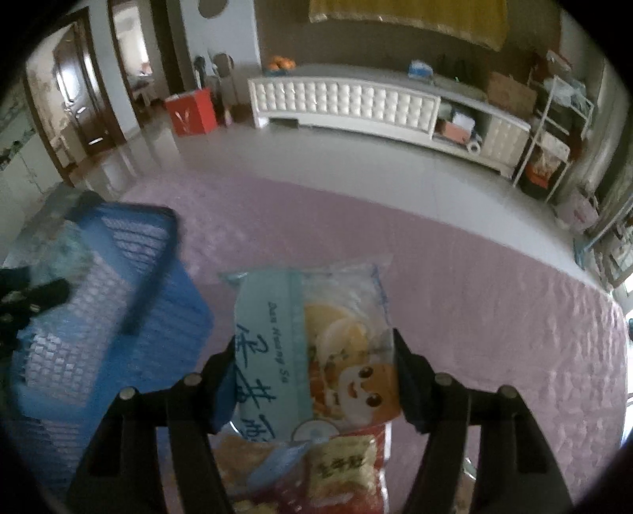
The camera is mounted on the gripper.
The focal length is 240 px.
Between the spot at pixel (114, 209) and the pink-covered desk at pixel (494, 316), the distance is 16.5 in.
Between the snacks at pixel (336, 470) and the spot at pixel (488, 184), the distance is 55.3 in.
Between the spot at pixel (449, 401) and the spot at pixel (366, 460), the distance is 5.4 in.
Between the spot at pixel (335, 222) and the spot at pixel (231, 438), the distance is 10.5 in.
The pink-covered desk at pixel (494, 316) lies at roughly 8.7 in from the camera.
